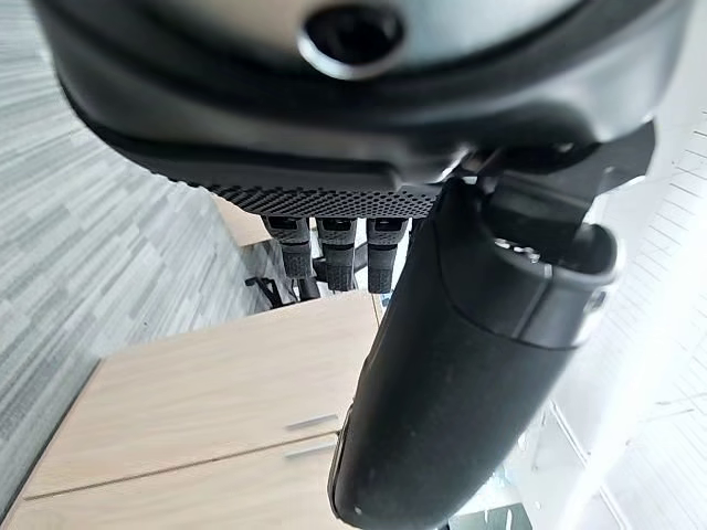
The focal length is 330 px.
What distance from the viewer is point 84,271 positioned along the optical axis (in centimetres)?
98.7

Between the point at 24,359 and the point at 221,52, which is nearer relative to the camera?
the point at 221,52

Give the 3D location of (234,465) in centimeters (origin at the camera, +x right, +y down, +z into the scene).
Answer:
(-25.5, 35.0, 63.3)

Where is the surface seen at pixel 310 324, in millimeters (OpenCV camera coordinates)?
(-151, 114, 853)

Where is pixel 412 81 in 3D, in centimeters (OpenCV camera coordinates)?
(0.5, -2.5, 4.2)

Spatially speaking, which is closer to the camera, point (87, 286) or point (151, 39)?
point (151, 39)

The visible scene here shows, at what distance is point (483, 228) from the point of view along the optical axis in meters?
0.052

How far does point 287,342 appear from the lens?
2.716 ft

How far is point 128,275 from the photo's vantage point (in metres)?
1.157

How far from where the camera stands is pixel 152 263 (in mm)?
1294

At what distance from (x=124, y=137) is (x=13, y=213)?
115.8 cm

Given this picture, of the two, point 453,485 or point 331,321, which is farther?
point 331,321

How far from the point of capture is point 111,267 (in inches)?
42.77

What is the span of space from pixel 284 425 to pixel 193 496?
0.618ft

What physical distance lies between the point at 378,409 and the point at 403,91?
5.5 centimetres

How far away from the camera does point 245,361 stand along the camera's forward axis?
812mm

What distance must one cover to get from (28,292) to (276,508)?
2.638ft

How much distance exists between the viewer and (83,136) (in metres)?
1.120

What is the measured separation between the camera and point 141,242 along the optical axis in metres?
1.265

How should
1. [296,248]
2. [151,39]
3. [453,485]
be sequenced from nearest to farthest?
1. [151,39]
2. [453,485]
3. [296,248]

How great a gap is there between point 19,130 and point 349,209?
4.237 feet

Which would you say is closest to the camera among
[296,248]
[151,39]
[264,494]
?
[151,39]

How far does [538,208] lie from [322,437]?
0.667 meters
